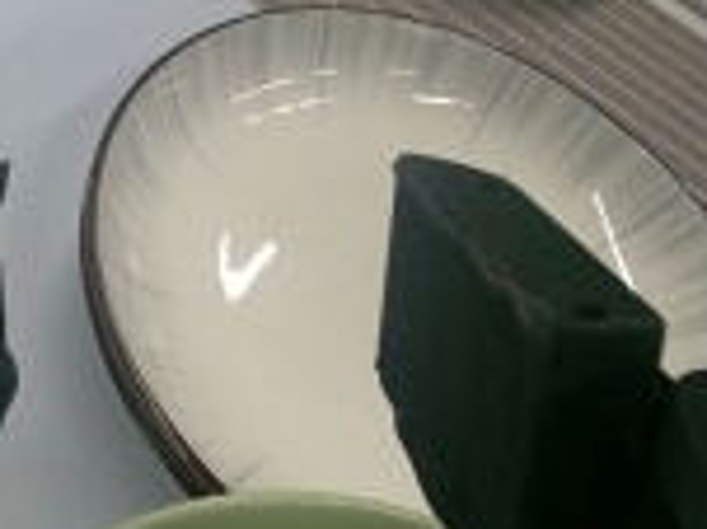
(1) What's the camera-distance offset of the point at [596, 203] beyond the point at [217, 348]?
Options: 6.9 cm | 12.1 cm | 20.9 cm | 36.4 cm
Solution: 6.9 cm
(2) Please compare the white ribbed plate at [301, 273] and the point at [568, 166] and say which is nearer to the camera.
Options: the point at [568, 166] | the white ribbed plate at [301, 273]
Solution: the white ribbed plate at [301, 273]
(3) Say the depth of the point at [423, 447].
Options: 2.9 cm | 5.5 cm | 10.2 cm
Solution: 10.2 cm
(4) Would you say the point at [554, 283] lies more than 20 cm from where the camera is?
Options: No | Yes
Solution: No
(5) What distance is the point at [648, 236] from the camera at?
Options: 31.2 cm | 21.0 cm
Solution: 31.2 cm
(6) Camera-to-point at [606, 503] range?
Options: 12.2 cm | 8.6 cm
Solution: 8.6 cm
